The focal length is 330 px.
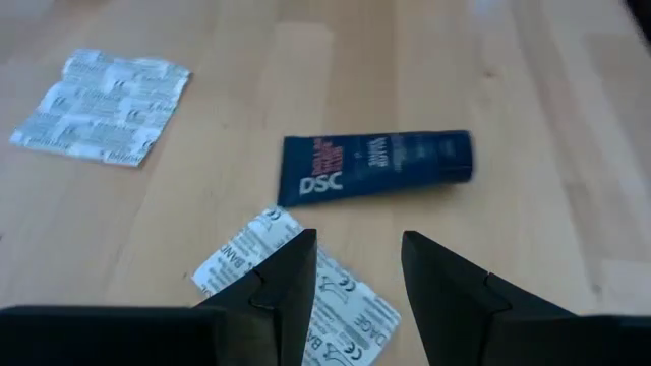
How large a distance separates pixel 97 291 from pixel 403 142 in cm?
16.9

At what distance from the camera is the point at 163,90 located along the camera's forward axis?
0.726ft

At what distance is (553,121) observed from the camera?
0.687 feet

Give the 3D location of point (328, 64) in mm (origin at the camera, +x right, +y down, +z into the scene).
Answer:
(0, -87, 234)

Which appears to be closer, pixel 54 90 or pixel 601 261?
pixel 601 261

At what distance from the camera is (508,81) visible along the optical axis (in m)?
0.226

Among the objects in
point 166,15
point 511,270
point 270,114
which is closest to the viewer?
point 511,270

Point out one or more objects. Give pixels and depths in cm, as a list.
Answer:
- silvery packet (347, 312): 15.2 cm
- dark tube (376, 168): 16.9 cm

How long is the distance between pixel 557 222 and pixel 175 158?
8.61 inches

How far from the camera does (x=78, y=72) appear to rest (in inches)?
9.03

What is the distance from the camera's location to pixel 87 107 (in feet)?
0.704

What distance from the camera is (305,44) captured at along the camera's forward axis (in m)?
0.245

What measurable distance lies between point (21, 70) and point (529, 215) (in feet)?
1.133

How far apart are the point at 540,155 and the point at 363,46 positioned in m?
0.140

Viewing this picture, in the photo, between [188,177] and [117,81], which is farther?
[117,81]

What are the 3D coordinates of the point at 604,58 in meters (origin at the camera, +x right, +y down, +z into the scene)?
(0.202, -0.093, 0.238)

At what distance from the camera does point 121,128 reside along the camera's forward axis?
206 millimetres

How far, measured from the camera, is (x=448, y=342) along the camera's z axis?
0.240 ft
